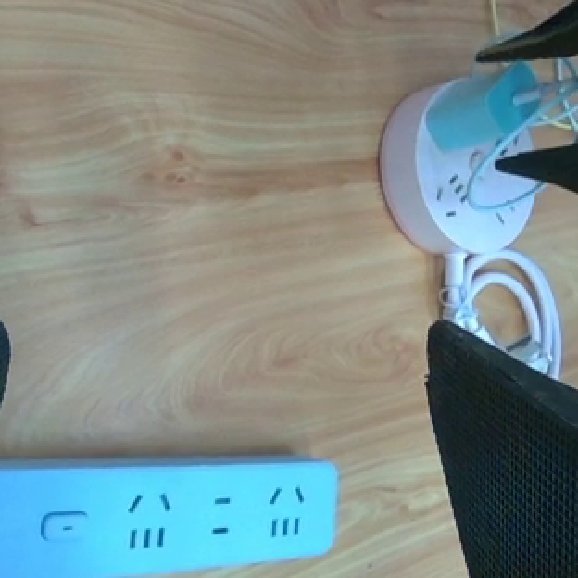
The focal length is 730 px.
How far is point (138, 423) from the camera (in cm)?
32.5
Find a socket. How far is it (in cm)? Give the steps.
Position in the image: (52, 519)
Edge pixels: (148, 460), (151, 573)
Size in the image = sqrt((151 - 148)^2 + (573 - 460)^2) = 113 px
Actual size: about 4.6 cm
Distance = focal length * actual size / size in the image = 730 * 4.6 / 113 = 29.7 cm
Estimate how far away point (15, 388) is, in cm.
29.9
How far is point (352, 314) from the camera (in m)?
0.391
